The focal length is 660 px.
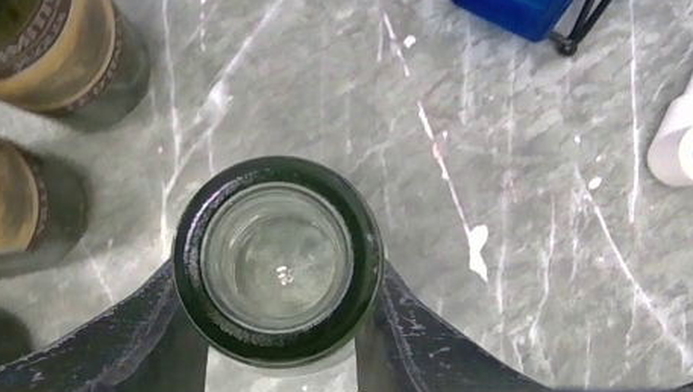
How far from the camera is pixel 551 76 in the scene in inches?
16.02

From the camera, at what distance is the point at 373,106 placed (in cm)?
39.8

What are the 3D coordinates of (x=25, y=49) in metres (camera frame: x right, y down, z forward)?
(-0.116, -0.053, 0.229)

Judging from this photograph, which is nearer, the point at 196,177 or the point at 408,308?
the point at 408,308

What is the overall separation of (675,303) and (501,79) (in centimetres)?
17.3

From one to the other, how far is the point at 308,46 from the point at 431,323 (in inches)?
12.57

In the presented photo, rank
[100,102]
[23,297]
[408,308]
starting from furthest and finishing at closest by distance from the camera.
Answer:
1. [23,297]
2. [100,102]
3. [408,308]

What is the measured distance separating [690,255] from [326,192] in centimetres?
35.3

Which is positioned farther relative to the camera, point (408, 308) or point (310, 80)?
point (310, 80)

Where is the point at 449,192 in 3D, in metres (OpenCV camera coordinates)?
(0.062, -0.002, 0.399)

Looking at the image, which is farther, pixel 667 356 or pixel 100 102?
pixel 667 356

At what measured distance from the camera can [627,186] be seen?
0.408 m

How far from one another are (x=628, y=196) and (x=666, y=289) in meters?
0.061

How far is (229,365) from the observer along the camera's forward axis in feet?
1.267

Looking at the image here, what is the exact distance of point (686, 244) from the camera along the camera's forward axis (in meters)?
0.409

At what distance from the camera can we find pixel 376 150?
0.397 m

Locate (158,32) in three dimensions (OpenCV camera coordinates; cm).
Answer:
(-11.4, -9.9, 39.0)

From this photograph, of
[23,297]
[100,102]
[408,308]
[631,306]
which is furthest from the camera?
[631,306]

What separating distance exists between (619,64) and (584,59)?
0.022 metres

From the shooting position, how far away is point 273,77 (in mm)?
394

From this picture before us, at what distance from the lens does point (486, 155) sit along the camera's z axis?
1.319ft

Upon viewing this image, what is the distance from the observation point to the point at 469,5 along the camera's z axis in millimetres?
368

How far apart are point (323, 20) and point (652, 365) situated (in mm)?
289
